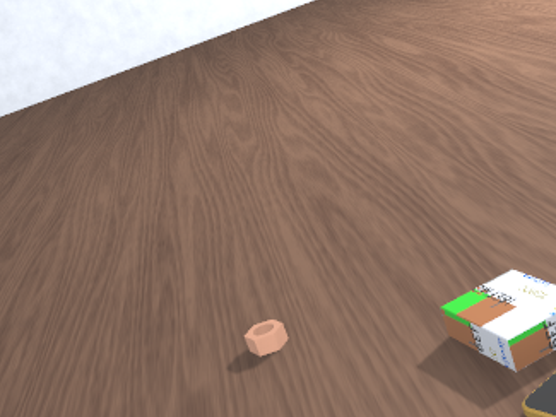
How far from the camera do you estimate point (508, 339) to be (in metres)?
0.614

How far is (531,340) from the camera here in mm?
621

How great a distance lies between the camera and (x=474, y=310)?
670 millimetres

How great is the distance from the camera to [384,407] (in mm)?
638

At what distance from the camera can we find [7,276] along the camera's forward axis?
1.329 m

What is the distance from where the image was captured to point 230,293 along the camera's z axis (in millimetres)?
954

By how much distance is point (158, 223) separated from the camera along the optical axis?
131.6 centimetres
